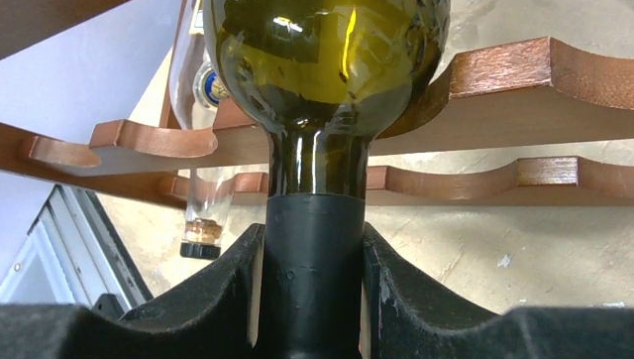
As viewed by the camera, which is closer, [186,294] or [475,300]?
[186,294]

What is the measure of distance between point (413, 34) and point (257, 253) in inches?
2.89

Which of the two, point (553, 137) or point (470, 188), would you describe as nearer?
point (553, 137)

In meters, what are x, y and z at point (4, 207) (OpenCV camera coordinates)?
(-0.384, 0.035, 0.520)

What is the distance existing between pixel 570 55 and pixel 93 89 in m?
0.508

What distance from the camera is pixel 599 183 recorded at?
0.667 feet

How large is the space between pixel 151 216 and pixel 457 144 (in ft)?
1.167

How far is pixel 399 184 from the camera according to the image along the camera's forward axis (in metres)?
0.255

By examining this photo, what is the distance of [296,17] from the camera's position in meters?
0.107

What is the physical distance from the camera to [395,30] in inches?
4.38

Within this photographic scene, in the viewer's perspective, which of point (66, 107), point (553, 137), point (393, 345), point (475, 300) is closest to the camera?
point (393, 345)

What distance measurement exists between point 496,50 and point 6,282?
0.660 m

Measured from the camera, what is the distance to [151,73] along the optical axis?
52.7 centimetres

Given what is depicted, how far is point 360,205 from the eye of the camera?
117 millimetres

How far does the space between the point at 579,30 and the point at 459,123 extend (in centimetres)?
16.7

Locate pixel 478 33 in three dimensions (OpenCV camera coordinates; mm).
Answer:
(106, -95, 283)

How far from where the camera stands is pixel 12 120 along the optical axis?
459mm

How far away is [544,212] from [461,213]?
4.5cm

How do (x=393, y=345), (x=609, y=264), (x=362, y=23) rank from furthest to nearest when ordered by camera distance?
(x=609, y=264)
(x=362, y=23)
(x=393, y=345)

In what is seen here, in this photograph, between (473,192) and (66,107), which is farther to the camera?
(66,107)

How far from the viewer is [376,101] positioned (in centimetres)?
11.5

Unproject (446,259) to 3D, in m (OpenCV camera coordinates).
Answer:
(0.078, 0.049, 0.261)

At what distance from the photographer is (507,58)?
11.5cm
